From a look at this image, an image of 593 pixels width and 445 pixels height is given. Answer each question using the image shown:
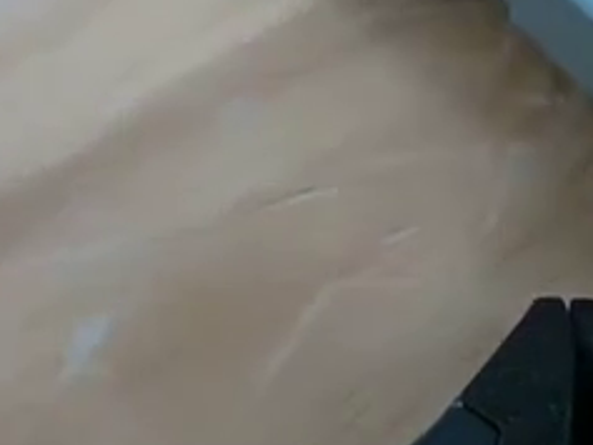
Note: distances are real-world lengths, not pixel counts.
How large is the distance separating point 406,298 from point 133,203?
0.131 ft

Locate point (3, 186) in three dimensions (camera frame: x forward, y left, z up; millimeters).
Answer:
(117, 38, 5)

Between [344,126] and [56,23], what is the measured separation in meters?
0.042

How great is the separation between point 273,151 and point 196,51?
18 millimetres

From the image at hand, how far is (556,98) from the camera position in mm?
124

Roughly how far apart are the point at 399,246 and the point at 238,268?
0.023 meters

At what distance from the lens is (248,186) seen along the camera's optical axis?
119 millimetres

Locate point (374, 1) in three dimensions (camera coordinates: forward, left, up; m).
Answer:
(0.124, -0.012, 0.034)

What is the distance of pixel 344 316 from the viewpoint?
0.117 meters

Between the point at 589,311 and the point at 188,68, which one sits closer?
the point at 589,311

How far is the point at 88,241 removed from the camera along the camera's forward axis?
11.7cm

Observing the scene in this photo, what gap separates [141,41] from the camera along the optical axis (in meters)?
0.121

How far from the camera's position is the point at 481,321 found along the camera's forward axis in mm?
117

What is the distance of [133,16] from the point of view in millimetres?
122

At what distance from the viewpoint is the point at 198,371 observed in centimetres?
11.5

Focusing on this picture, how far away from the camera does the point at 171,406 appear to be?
0.114 metres

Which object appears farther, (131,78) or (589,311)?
(131,78)

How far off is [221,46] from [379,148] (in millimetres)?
27

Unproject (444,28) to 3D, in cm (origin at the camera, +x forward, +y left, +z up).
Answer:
(12.5, -2.3, 3.0)

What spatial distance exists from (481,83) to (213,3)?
1.64 inches
